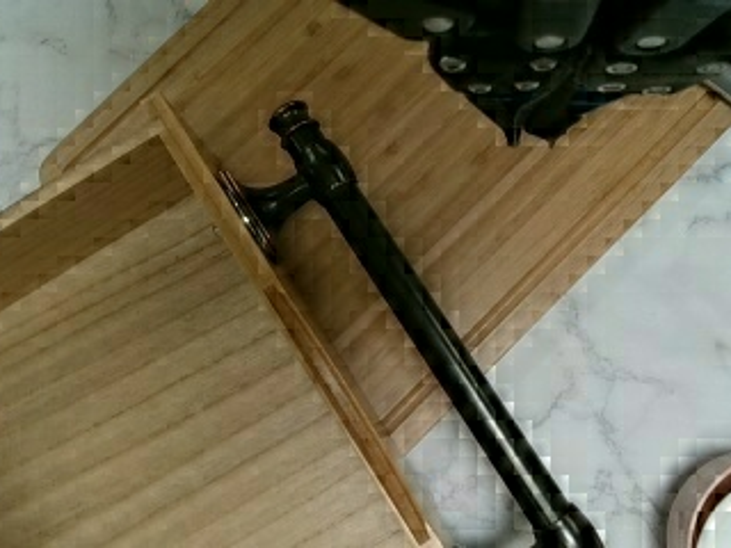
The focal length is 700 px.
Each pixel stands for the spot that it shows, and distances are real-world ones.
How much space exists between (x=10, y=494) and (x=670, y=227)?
42.9 cm

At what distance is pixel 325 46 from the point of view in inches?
17.97

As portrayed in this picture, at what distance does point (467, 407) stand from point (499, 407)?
0.02 meters

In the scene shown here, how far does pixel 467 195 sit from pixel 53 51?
0.30 meters

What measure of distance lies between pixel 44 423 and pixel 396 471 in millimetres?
223

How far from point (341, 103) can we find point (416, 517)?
25.8 cm

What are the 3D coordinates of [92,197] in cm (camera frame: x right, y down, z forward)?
(-14.3, -4.0, 37.6)

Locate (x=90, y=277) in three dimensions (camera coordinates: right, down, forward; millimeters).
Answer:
(-167, 2, 434)

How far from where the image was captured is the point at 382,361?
1.383 ft

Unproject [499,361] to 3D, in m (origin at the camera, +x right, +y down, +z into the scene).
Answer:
(0.083, 0.055, 0.435)

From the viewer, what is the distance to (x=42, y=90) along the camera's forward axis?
0.49 m

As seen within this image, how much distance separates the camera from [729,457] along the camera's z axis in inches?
14.96

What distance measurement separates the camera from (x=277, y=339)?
41.9 cm

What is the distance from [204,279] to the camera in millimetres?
429

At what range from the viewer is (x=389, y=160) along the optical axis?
442mm

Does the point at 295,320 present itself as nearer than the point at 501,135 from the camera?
Yes

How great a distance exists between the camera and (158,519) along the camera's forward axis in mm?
410

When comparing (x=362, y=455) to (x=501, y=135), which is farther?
(x=501, y=135)

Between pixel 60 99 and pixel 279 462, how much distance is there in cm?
28.7

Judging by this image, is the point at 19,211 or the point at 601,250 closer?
the point at 19,211

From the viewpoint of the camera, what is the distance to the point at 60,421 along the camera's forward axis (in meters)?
0.42
